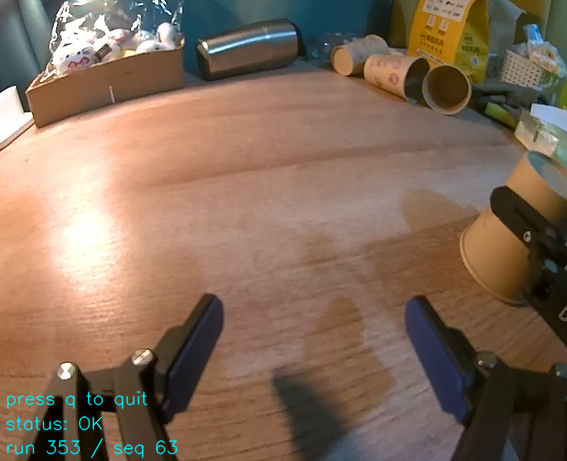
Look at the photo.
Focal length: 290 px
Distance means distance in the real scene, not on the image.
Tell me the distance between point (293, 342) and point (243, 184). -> 128 millimeters
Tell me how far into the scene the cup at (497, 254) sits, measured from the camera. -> 142 millimeters
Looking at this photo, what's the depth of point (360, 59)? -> 396 millimeters
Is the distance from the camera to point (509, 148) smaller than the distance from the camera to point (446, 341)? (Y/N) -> N
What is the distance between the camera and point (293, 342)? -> 137 millimeters
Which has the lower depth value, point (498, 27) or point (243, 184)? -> Point (243, 184)
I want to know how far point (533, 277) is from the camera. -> 85 millimeters
